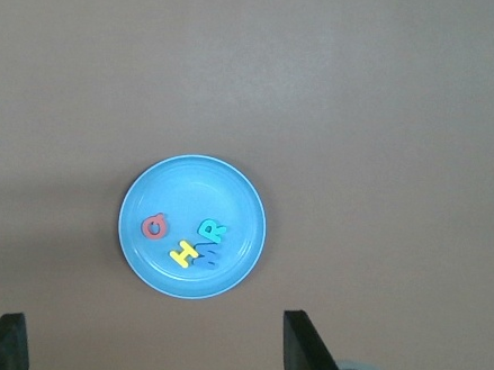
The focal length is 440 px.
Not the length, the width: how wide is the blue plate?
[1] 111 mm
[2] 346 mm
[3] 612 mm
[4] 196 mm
4
